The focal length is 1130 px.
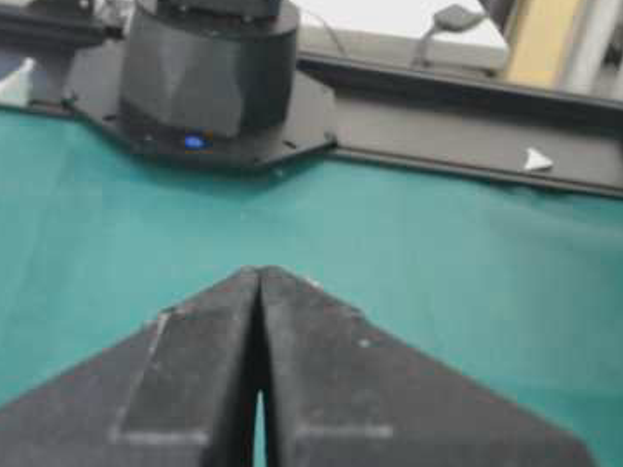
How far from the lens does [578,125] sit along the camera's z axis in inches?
40.26

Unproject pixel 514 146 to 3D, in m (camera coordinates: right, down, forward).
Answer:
(0.170, -0.073, 0.952)

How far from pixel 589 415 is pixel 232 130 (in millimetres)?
334

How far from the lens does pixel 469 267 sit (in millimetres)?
760

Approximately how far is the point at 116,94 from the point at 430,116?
0.906 feet

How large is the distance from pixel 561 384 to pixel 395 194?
0.22 m

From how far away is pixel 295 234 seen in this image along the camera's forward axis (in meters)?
0.75

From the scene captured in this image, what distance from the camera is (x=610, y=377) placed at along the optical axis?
0.68 metres

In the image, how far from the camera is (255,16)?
2.593 ft

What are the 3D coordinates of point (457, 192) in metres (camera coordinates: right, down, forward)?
(0.110, -0.031, 0.853)

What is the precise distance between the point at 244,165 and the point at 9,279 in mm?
213

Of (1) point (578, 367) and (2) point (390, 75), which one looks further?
(2) point (390, 75)

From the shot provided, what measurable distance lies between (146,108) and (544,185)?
1.023 feet

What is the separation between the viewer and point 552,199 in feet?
2.86

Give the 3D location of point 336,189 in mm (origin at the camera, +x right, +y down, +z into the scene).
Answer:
(18, -32, 820)

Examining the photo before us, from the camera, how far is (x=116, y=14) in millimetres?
1032

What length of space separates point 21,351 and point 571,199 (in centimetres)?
46.6

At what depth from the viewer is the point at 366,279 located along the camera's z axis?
0.72 metres

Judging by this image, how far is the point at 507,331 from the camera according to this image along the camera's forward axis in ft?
2.30
